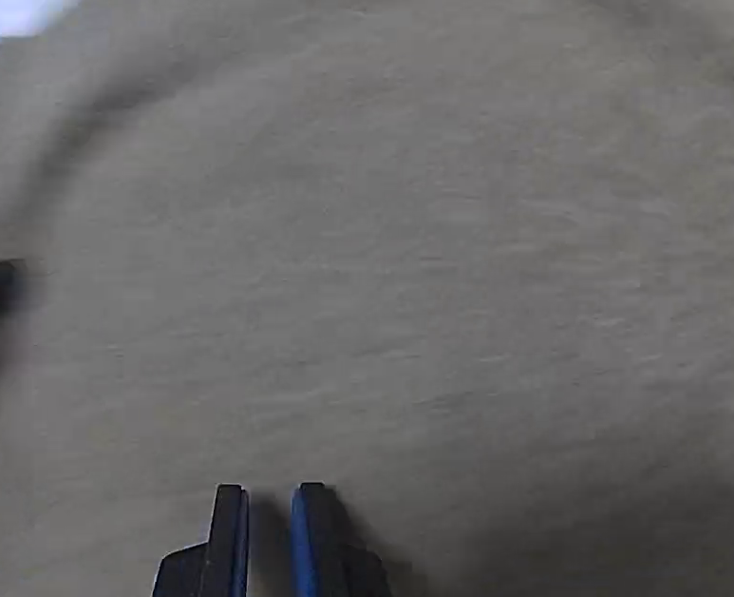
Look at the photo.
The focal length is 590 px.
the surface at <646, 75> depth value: 12.7 centimeters
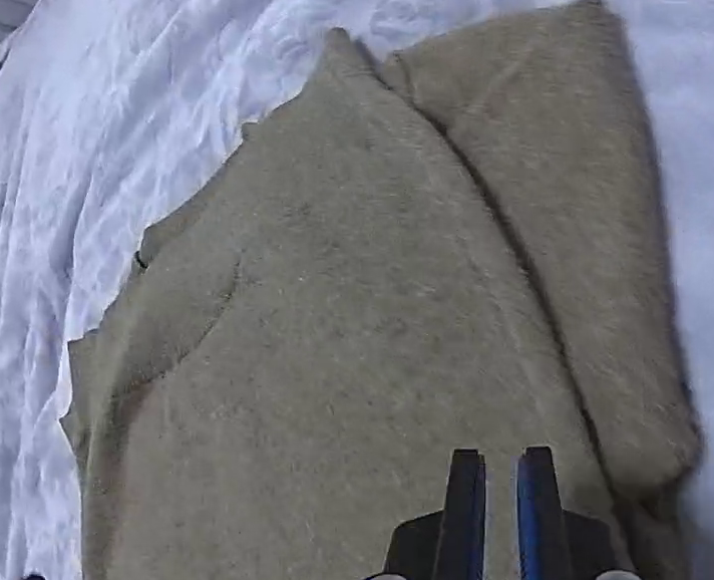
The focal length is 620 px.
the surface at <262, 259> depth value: 29.7 centimeters
